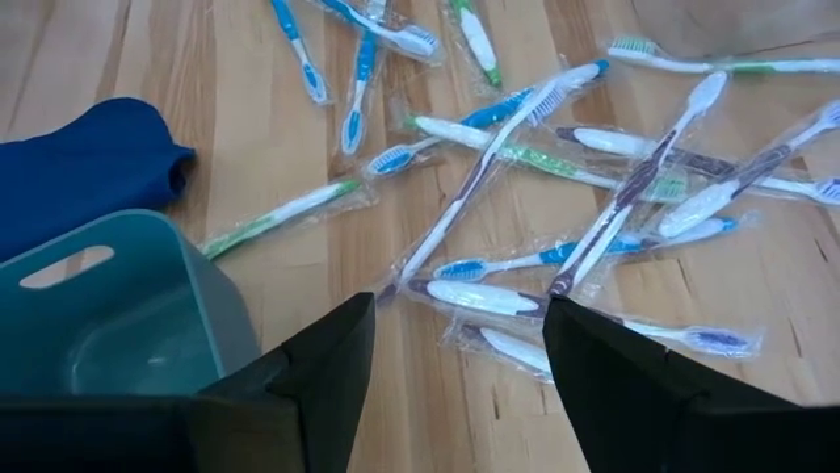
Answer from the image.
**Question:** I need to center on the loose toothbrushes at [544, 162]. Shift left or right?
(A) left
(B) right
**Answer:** (B) right

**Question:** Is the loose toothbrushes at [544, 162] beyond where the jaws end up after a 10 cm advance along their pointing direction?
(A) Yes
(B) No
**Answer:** (A) Yes

